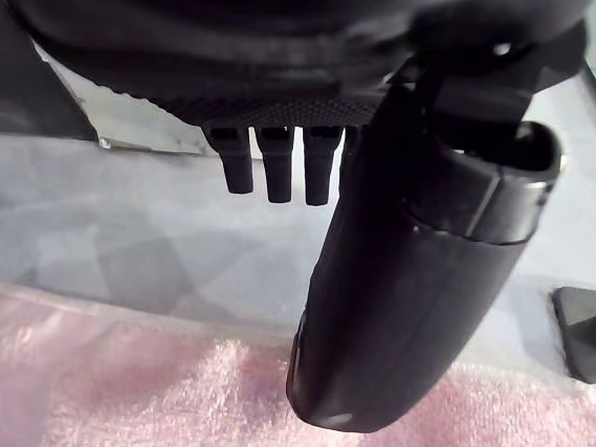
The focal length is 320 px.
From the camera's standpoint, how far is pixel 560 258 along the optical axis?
0.725ft

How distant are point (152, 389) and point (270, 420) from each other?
58 millimetres

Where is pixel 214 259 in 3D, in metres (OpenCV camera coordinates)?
(-0.063, 0.028, 0.249)

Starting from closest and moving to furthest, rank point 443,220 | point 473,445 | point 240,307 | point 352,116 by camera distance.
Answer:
point 443,220 < point 352,116 < point 473,445 < point 240,307

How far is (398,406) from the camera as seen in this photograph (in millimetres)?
64

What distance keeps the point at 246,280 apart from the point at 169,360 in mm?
82

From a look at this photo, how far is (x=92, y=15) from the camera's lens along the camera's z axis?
0.148ft

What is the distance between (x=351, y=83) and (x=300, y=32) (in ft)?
0.040

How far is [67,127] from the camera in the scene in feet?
1.010

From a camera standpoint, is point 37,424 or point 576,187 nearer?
point 37,424

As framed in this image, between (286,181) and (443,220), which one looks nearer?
(443,220)

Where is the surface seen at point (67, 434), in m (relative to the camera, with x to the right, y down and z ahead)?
(-0.104, 0.096, 0.151)

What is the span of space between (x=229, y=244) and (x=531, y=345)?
212 mm

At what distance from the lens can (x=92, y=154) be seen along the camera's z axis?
1.041 ft

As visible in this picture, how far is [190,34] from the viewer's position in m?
0.046

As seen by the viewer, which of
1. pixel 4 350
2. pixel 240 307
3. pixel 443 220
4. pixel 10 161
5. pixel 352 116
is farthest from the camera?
pixel 10 161

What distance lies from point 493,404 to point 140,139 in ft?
1.056

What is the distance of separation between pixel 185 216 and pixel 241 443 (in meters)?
0.178

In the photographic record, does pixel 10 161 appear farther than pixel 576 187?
Yes

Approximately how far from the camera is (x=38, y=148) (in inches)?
12.99

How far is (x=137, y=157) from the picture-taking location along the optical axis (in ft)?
1.023

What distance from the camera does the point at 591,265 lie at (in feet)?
0.704

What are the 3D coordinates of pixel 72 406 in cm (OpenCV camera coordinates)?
(-10.3, 8.4, 15.4)
